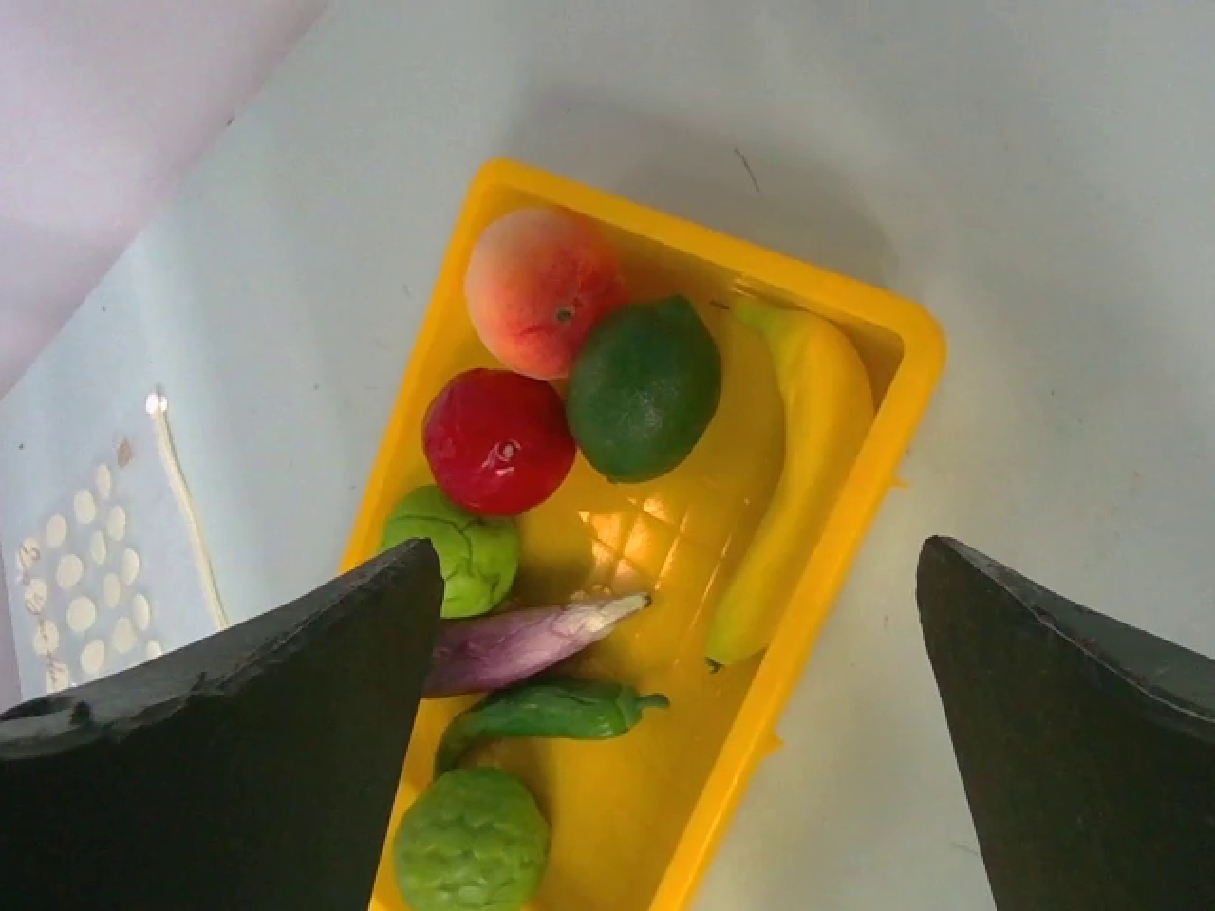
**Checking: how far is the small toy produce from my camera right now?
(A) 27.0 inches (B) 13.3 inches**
B

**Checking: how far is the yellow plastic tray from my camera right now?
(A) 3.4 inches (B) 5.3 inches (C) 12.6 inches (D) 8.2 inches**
C

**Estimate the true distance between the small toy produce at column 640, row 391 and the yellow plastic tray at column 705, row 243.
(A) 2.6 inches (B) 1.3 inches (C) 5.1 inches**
A

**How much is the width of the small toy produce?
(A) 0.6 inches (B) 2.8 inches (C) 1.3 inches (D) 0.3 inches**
B

